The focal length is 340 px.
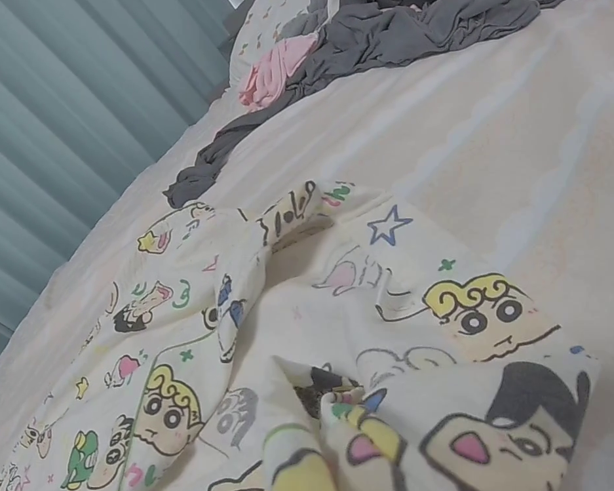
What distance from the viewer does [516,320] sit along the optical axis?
101mm

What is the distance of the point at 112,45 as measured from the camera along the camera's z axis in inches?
47.90

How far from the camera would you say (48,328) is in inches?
21.20

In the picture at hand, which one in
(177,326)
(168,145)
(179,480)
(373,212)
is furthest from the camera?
(168,145)

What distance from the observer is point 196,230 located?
242 millimetres

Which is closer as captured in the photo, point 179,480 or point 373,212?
point 179,480

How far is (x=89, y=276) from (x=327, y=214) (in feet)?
1.682

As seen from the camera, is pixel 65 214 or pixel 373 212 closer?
pixel 373 212

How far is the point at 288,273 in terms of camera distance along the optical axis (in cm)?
18.7

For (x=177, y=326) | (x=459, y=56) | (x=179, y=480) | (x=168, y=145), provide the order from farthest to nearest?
1. (x=168, y=145)
2. (x=459, y=56)
3. (x=177, y=326)
4. (x=179, y=480)

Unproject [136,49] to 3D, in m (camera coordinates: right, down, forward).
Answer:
(-0.714, -0.846, 1.293)

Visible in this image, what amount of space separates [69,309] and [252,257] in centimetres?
50.8

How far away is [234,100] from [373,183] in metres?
0.756

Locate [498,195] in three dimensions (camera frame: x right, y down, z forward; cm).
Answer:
(8.9, -2.6, 14.7)

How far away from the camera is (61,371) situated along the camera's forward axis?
0.355 meters

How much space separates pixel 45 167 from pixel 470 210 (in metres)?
1.539

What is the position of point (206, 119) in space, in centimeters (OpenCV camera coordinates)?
(-30.0, -38.0, 99.6)

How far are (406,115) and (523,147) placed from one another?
11.4 centimetres

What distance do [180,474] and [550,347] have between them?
16.1 centimetres

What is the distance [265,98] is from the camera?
0.498m

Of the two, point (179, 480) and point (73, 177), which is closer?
point (179, 480)

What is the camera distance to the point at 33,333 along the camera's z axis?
0.642 meters

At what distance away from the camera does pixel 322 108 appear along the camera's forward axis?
398 millimetres
